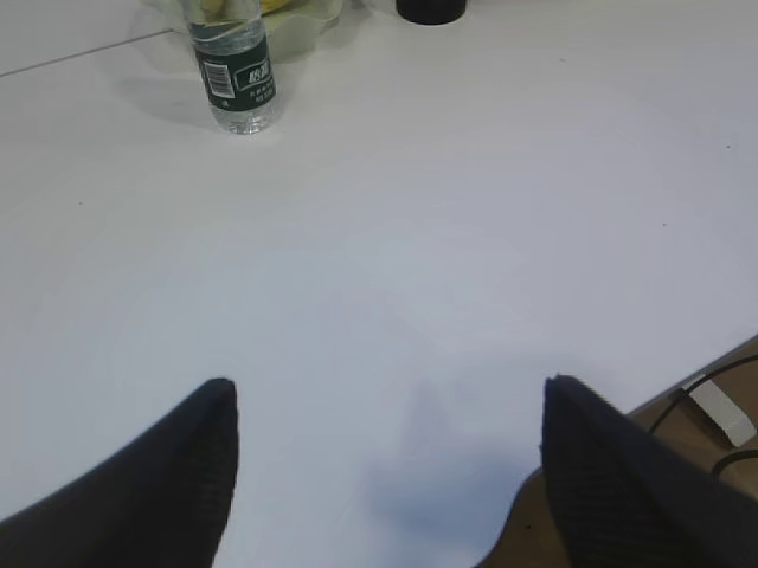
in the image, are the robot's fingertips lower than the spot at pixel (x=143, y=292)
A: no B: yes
B
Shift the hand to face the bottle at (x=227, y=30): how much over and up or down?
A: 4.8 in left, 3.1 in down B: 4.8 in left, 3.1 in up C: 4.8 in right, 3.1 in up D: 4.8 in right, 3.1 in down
B
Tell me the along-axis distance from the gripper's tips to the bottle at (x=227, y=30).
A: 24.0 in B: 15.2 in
B
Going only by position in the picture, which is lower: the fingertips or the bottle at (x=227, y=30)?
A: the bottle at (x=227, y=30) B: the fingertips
B
